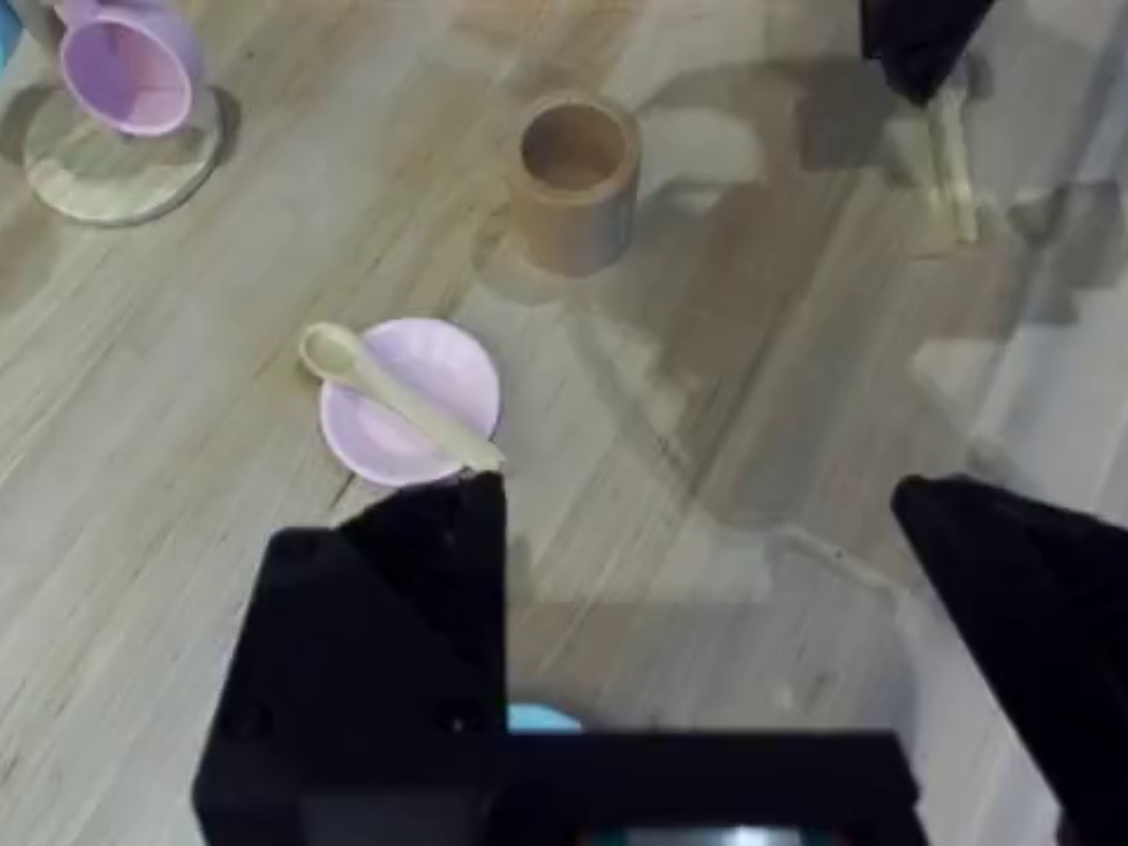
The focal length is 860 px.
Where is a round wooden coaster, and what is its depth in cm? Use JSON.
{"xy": [109, 177], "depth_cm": 42.6}
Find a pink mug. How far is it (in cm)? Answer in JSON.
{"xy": [130, 48], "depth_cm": 37.4}
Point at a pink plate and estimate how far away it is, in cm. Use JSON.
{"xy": [433, 356], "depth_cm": 38.6}
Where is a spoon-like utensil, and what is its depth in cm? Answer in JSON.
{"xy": [334, 353], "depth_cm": 38.2}
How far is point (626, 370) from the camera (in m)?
0.386
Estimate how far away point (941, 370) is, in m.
0.377
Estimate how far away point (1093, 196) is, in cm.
40.1
